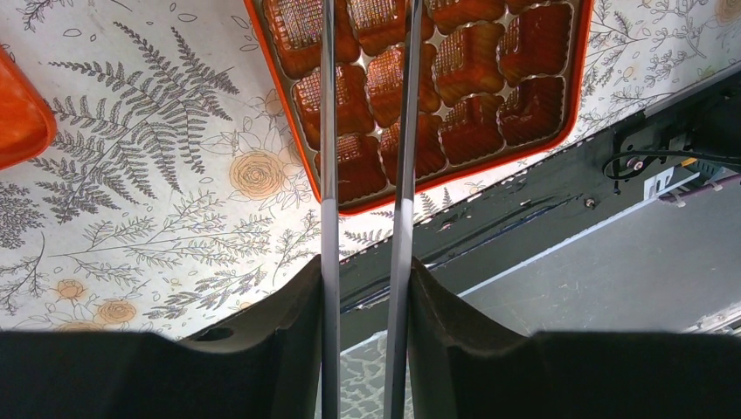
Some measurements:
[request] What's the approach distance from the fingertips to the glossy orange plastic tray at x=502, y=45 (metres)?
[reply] 0.143
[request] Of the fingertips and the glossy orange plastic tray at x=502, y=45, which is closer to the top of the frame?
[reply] the glossy orange plastic tray at x=502, y=45
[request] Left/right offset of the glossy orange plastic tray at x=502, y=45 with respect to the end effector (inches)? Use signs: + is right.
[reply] 3.2
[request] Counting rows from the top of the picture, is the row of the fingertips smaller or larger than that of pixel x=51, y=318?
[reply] smaller
